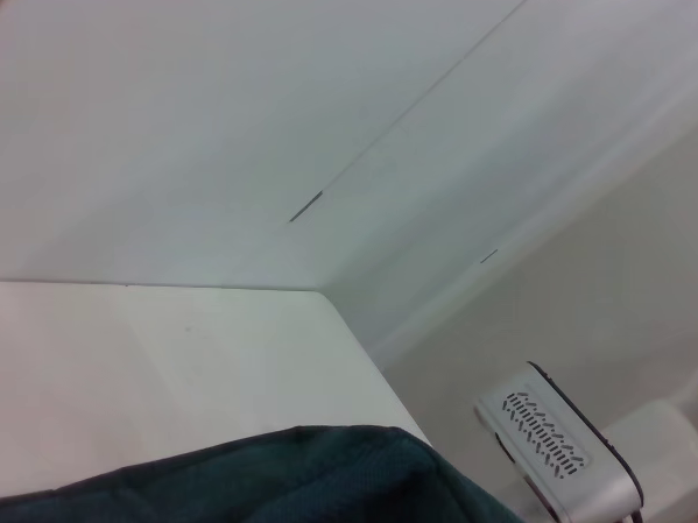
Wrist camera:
- Tell me the distance from the viewpoint to the surface at column 126, row 241. (in mm) Tell me briefly.
- Roughly 534 millimetres from the viewpoint.
- Which of these two is further from the camera: the surface at column 639, row 267, the surface at column 12, row 423? Tell me briefly.
- The surface at column 639, row 267, by depth.
- Nearer to camera: the surface at column 112, row 311, or the surface at column 36, row 154? Tell me briefly.
- The surface at column 36, row 154, I think.
- For this image, is the camera closer to the surface at column 492, row 285 or not, when compared with the surface at column 55, row 499? (Y/N)
- N
- How far is the surface at column 112, row 311 from the surface at column 492, row 285 (mm)? Tell me briefly.
- Best guess: 1121 millimetres.
- distance the surface at column 12, row 423 and the surface at column 36, row 154
(in mm) Tell me briefly.
- Estimated: 157 millimetres.
